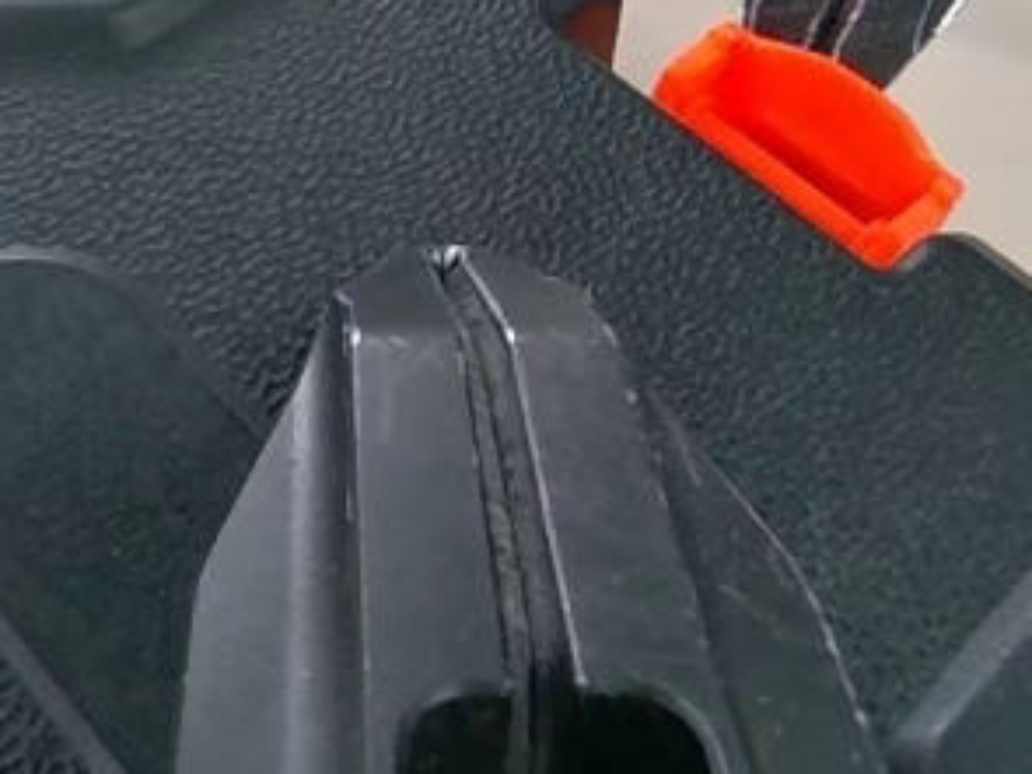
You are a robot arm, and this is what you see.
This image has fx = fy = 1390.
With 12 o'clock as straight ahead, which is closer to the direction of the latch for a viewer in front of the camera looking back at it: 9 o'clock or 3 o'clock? 9 o'clock
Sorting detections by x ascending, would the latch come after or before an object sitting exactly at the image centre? After
